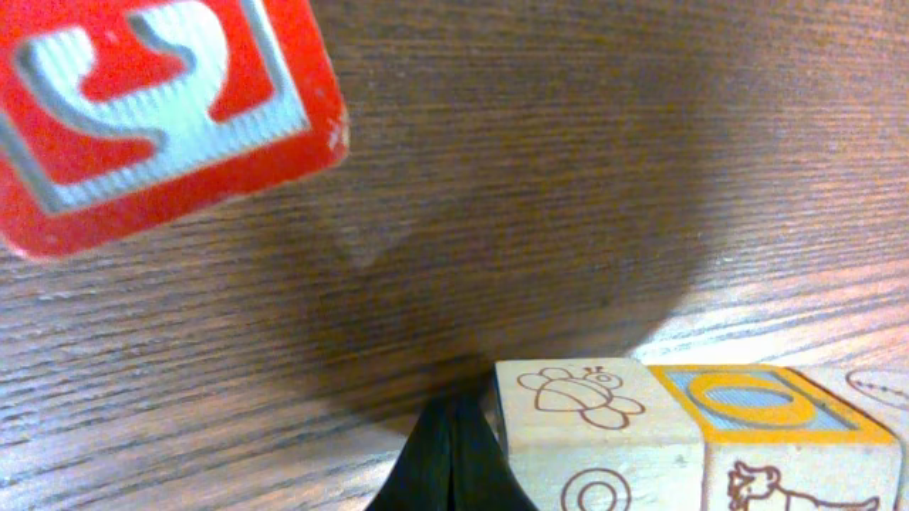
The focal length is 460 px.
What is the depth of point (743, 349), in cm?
13.8
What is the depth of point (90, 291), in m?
0.066
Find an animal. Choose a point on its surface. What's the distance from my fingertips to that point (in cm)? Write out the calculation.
Where the fingertips would meet: at (451, 419), depth ≈ 9.5 cm
Animal: at (583, 395), depth ≈ 8.3 cm
Forward = object depth - fingertip depth = 8.3 - 9.5 = -1.2 cm
Right of the fingertips ≈ 2.4 cm
Down from the fingertips ≈ -0.9 cm
Straight-line distance = √(forward² + right² + down²) = √((-1.2)² + 2.4² + (-0.9)²) = 2.8 cm
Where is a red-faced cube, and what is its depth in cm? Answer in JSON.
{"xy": [172, 101], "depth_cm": 3.9}
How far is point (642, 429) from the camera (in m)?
0.073
